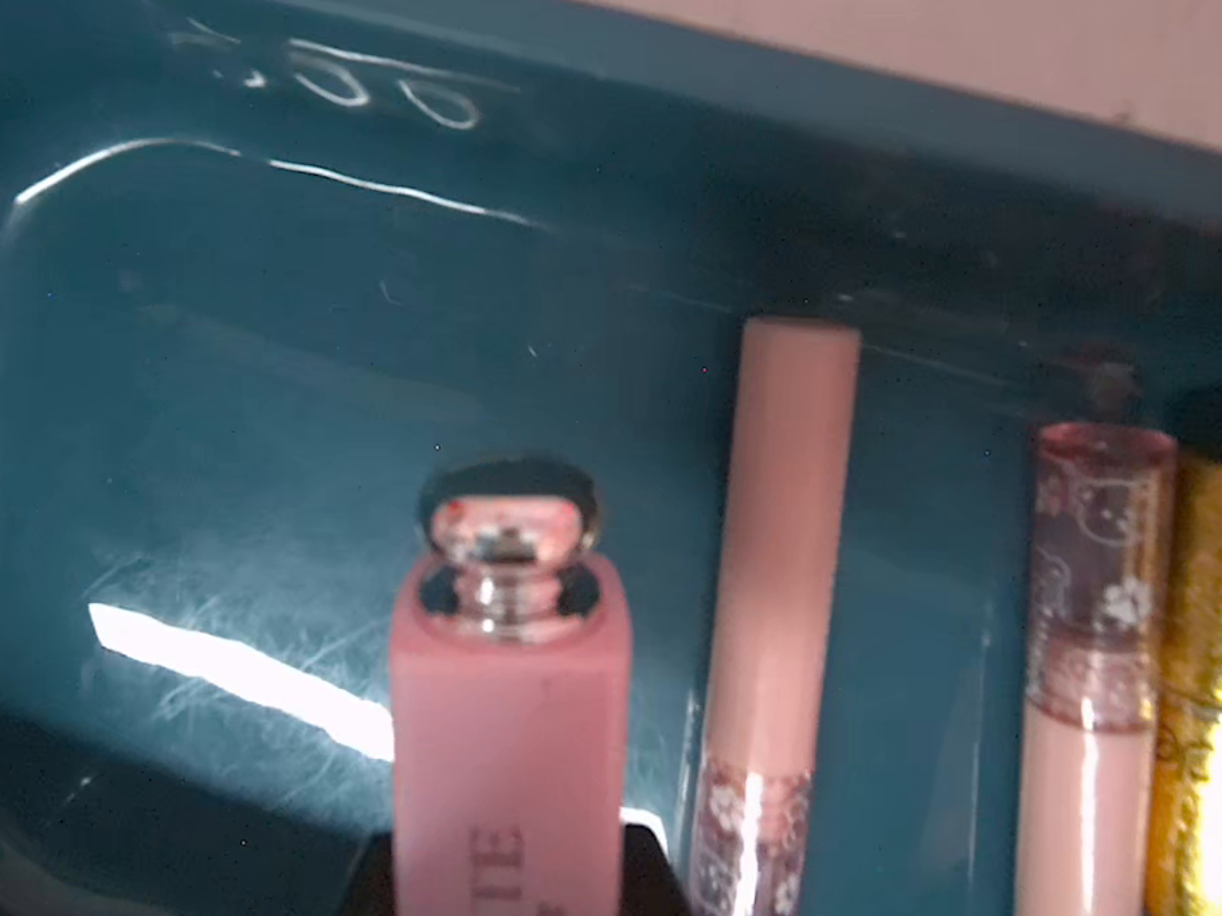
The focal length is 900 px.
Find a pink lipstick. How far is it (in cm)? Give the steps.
Location: (510, 676)
Edge pixels: (392, 814), (619, 814)
Span in the image = 619 - 392 = 227 px
Real span ≈ 1.8 cm
Distance = focal length × real span / span in the image = 900 × 1.8 / 227 = 7.1 cm
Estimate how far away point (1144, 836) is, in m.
0.142
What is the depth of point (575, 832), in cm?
7.3
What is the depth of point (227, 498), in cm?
15.7
